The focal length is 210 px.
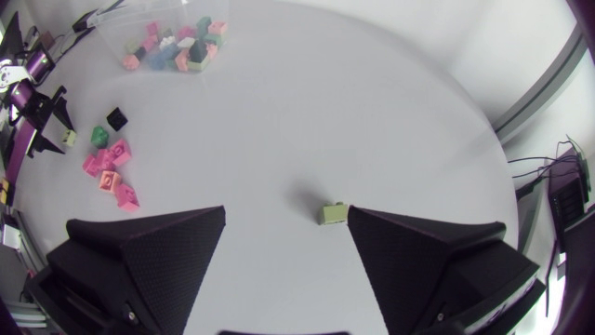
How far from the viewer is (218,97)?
33.6 centimetres

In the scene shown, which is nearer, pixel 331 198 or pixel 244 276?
pixel 244 276

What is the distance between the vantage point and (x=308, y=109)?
337 millimetres

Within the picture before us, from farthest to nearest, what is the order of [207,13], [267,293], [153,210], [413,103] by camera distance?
[413,103]
[207,13]
[153,210]
[267,293]

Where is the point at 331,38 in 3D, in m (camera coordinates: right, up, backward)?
(0.099, 0.278, -0.436)

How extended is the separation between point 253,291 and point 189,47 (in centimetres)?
38.0

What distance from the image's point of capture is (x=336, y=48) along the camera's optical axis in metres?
0.418

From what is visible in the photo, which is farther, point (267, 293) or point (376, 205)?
point (376, 205)

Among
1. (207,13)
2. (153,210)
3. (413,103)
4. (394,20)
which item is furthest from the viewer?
(394,20)

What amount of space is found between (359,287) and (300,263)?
0.284 ft

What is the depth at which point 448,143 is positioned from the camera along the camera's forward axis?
337 millimetres

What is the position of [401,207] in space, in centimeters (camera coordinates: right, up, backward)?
(16.7, -7.6, -27.8)

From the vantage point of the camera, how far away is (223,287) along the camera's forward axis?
21.8 cm

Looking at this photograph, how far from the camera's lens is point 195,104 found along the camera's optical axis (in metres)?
0.327

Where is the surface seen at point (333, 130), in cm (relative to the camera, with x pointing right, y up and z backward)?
(6.9, 4.1, -32.3)

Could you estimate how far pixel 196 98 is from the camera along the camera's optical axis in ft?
1.092

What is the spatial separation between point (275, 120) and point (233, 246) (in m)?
0.192

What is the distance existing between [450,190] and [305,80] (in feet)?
1.093

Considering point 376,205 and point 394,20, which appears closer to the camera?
point 376,205

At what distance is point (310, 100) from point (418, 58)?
0.380 metres

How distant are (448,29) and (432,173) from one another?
1.556 feet

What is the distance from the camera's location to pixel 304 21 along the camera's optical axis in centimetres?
46.3

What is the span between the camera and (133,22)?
223 millimetres
